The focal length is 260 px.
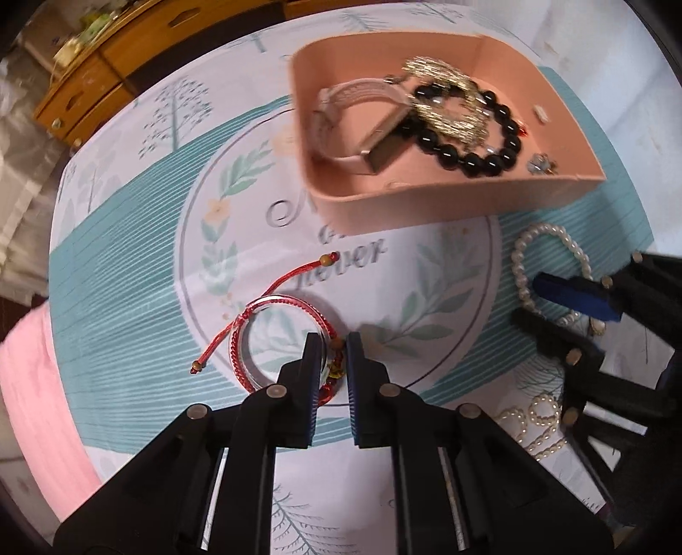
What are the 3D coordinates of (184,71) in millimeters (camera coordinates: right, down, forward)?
(-170, -226, 197)

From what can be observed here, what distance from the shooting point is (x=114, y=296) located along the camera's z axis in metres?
0.152

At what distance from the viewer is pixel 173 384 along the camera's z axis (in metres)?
0.135

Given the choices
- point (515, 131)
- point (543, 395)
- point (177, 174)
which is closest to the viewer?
point (543, 395)

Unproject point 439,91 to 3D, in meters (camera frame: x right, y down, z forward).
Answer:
(0.073, -0.125, 0.142)

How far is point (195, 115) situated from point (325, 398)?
9.31 inches

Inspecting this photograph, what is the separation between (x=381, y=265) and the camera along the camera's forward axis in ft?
0.445

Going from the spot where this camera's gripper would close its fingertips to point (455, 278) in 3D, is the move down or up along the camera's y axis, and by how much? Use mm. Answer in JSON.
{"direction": "up", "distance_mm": 31}

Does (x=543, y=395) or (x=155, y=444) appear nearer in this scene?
(x=155, y=444)

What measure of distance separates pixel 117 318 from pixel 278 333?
13.8 centimetres

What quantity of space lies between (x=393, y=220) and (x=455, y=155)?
0.196ft

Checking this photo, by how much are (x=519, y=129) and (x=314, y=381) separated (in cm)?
20.1

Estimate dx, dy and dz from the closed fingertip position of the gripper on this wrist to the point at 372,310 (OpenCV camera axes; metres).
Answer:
(0.020, -0.014, 0.002)

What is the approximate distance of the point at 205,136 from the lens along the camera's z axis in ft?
0.550

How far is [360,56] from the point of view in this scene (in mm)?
138

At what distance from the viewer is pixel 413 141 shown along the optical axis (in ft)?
0.470

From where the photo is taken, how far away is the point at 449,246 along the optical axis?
5.28 inches

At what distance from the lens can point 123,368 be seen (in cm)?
14.0

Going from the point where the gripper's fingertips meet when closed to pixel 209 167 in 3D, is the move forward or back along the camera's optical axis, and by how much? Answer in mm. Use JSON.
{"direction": "forward", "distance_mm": 30}

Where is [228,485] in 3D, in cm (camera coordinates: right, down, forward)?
(-2.4, 4.8, 4.0)

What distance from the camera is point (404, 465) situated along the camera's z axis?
1.87 inches

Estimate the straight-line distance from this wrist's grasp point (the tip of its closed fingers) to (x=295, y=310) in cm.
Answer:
2.5

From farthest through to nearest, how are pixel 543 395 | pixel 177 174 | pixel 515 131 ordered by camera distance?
pixel 177 174
pixel 515 131
pixel 543 395

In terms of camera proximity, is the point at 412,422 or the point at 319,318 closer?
the point at 412,422

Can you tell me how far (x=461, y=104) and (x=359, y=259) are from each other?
5.61 inches

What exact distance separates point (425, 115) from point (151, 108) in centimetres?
27.0
